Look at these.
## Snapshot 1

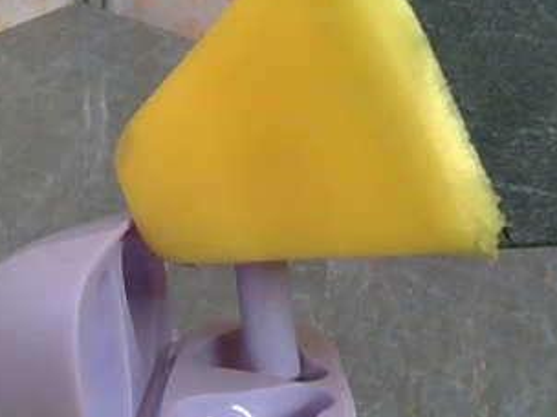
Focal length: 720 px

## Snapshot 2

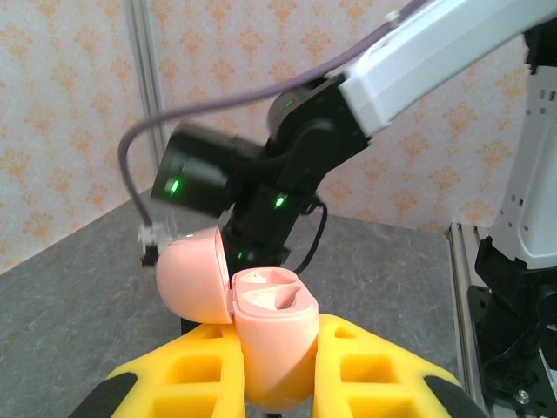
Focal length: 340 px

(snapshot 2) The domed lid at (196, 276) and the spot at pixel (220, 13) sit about 76 cm from each other.
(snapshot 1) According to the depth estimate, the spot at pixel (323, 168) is 7 cm from the camera.
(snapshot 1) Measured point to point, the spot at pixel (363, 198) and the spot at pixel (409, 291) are 41 cm apart.
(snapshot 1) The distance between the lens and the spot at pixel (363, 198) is 7 cm.
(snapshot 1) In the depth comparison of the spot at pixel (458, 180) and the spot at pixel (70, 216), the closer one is the spot at pixel (458, 180).
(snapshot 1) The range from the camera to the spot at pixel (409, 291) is 46 cm.
